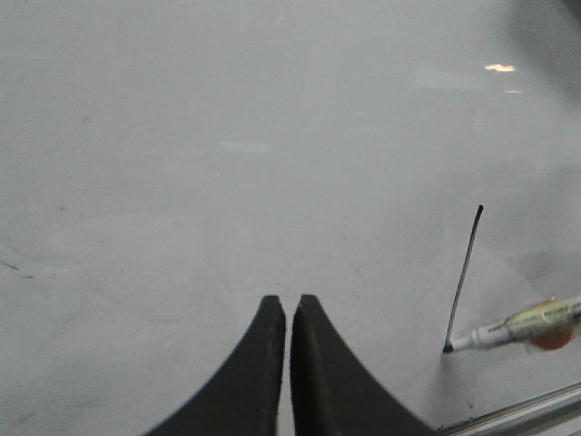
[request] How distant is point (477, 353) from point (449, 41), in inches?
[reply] I get 8.7 inches.
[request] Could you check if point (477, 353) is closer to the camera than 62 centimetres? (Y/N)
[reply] Y
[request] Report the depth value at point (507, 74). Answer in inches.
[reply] Approximately 10.9 inches.
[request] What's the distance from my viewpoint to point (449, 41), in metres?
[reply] It's roughly 0.247 metres from the lens.
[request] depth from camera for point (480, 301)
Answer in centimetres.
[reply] Maybe 31.6 centimetres.
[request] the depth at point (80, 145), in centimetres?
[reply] 16.9 centimetres, roughly.
